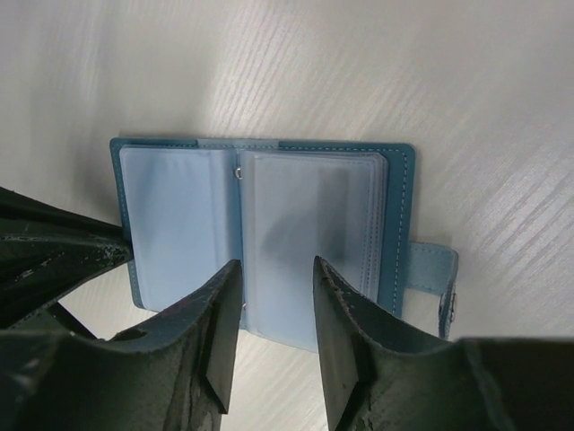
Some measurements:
As for the spot at pixel (301,187) and the spot at pixel (84,32), the farther away is the spot at pixel (84,32).
In the comparison between the spot at pixel (181,93) and the spot at pixel (345,149), the closer to the camera is the spot at pixel (345,149).
The depth of the spot at pixel (569,154) is 4.6 inches.
A straight line from the spot at pixel (301,187) to the spot at pixel (84,32) would be 5.8 inches long.
The range from the camera to the spot at pixel (448,209) is 5.4 inches.
The estimated depth of the spot at pixel (192,233) from the camera is 7.0 inches.
